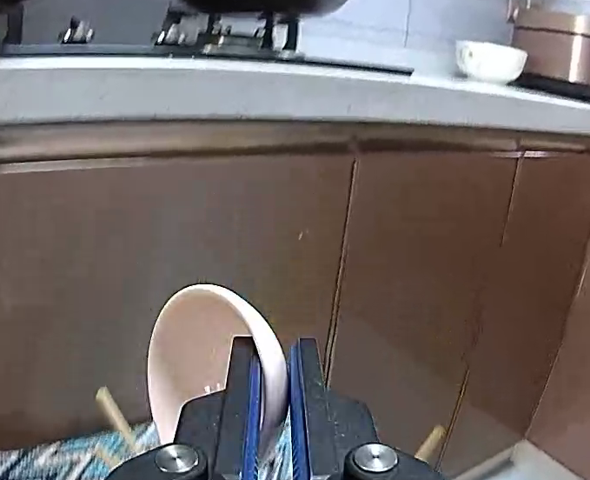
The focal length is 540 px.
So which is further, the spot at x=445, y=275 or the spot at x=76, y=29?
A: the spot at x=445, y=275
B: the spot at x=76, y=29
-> A
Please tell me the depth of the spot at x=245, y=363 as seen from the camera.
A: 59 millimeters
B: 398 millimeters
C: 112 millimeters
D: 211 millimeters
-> C
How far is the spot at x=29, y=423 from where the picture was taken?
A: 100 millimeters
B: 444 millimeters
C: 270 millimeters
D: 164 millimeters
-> B
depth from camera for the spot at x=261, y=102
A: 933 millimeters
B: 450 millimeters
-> B
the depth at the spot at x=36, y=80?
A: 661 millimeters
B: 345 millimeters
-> B
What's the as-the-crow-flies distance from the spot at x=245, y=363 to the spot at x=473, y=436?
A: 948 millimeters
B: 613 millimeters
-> A
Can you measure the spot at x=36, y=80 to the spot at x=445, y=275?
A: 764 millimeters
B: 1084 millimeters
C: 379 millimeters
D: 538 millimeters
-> D
